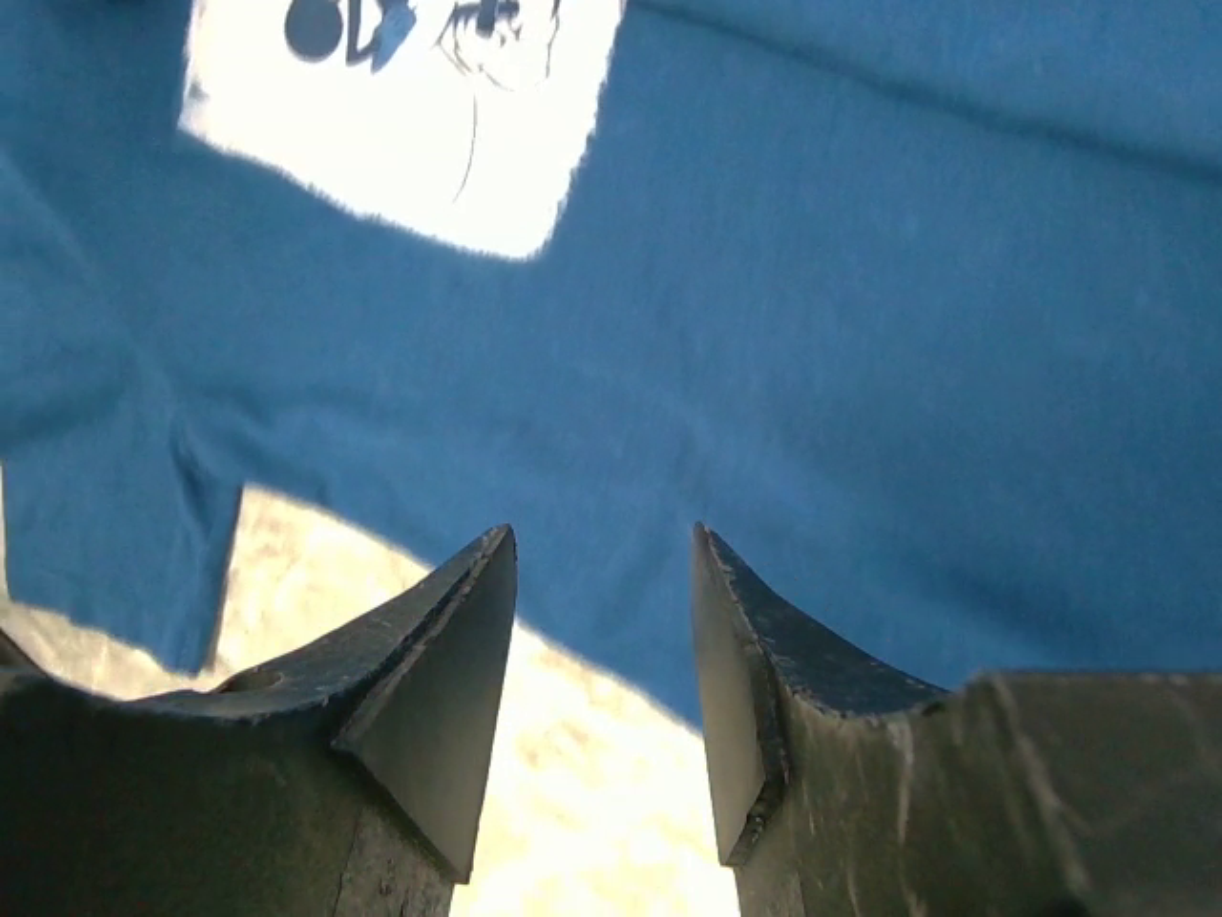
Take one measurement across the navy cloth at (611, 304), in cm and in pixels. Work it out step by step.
True span ≈ 18.7 cm
Opposite edges: (611, 69), (611, 667)
Span in the image = 667 - 69 = 598 px
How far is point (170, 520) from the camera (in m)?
0.34
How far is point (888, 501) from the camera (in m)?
0.21
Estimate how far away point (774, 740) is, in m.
0.06
